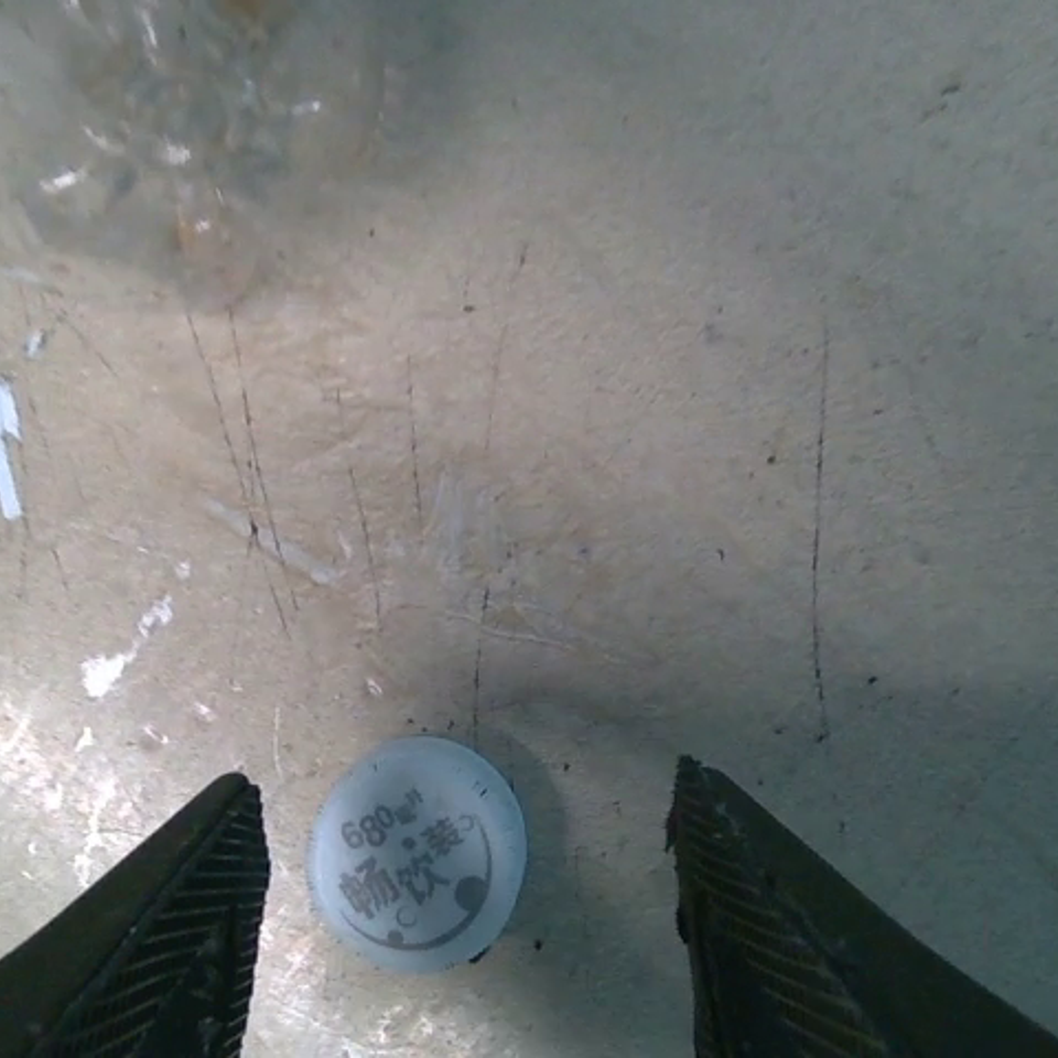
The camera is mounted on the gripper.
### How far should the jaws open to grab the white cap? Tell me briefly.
Probably around 2.9 cm.

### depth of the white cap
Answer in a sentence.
It's roughly 11.4 cm from the lens.

